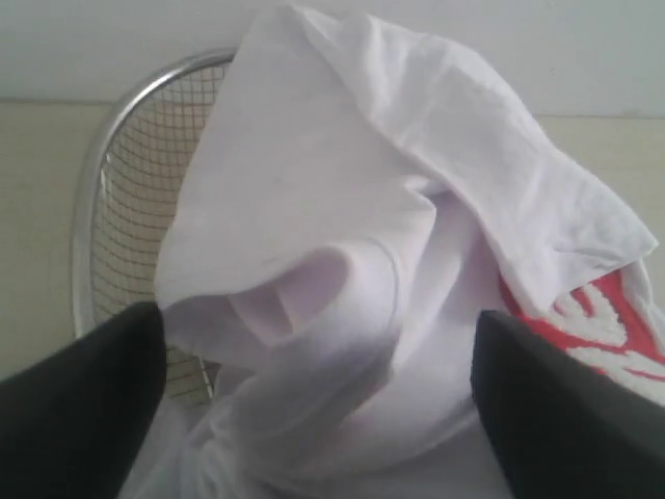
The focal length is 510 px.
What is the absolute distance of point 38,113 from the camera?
0.996 ft

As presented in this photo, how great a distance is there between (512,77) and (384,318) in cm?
31.3

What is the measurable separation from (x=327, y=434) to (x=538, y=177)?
0.474 ft

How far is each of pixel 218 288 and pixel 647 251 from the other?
0.19 meters

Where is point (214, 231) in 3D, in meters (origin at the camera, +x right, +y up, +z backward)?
(-0.046, -0.002, -0.203)

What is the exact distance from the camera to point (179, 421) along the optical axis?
164 millimetres

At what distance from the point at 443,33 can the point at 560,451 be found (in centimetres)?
29.1

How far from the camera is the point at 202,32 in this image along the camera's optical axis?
0.29m

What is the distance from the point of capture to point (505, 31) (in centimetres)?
32.9

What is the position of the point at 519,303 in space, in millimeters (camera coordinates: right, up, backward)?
(68, -28, -185)

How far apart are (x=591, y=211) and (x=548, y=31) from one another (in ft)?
0.56

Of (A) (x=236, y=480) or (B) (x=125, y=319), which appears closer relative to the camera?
(B) (x=125, y=319)

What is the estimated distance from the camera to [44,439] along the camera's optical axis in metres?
0.06

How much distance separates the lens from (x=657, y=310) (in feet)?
0.72

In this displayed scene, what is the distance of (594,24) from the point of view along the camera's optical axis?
34.5cm

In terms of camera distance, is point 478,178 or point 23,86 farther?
point 23,86

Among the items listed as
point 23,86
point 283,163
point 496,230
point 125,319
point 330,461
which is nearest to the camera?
point 125,319

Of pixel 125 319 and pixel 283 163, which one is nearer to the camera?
pixel 125 319

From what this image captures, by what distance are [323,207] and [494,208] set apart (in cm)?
6.4

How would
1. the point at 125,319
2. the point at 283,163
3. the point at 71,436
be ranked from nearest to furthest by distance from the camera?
the point at 71,436 → the point at 125,319 → the point at 283,163

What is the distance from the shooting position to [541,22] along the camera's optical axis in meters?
0.33

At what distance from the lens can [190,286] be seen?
0.18 metres

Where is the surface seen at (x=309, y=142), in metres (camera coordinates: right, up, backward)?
(-0.009, 0.037, -0.229)
